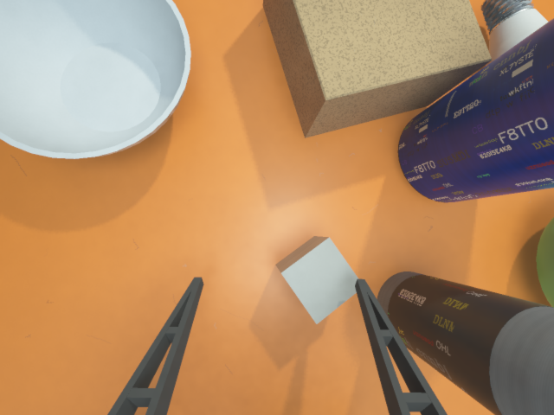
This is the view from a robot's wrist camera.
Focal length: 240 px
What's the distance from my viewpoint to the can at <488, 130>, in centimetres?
11.2

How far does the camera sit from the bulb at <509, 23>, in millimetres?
173

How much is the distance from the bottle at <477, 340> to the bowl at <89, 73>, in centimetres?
26.5

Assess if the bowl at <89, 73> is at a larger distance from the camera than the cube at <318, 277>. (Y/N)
Y

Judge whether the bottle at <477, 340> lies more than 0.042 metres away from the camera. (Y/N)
Y

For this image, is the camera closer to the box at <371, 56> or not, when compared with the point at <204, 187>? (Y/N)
Y

